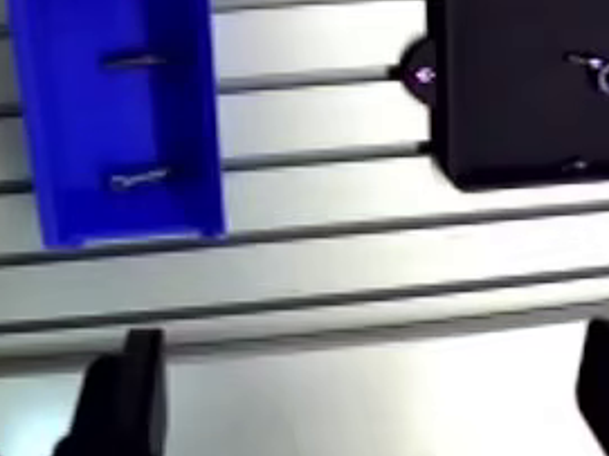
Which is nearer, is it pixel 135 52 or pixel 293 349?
pixel 135 52

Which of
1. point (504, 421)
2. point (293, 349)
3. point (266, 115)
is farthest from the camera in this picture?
point (504, 421)

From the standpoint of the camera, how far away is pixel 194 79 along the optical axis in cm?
48.3

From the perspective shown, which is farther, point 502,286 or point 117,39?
point 502,286

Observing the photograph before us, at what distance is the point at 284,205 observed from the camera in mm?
547

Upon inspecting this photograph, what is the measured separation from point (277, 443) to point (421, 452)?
0.108 meters

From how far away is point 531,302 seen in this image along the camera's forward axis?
0.595 m

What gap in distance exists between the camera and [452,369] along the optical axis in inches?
23.53

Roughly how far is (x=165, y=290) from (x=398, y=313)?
0.159 meters

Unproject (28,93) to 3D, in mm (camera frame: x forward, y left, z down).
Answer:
(428, 142, -71)

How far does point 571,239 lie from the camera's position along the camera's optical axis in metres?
0.578

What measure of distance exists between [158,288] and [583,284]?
29.8 cm

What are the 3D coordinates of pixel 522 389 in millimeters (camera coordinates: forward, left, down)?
(612, -161, 117)

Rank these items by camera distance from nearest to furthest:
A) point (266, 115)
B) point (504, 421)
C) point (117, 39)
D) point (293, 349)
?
1. point (117, 39)
2. point (266, 115)
3. point (293, 349)
4. point (504, 421)

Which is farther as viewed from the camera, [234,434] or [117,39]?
[234,434]

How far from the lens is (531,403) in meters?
0.617

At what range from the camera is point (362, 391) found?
1.953 feet

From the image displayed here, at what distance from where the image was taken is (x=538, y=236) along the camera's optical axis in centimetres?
57.4

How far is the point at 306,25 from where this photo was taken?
50.4 cm

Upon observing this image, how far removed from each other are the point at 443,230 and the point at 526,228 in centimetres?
5.9

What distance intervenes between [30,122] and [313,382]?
0.270 m

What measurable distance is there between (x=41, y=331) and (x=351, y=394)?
218 millimetres

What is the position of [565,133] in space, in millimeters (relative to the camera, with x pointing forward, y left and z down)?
(541, -170, -61)
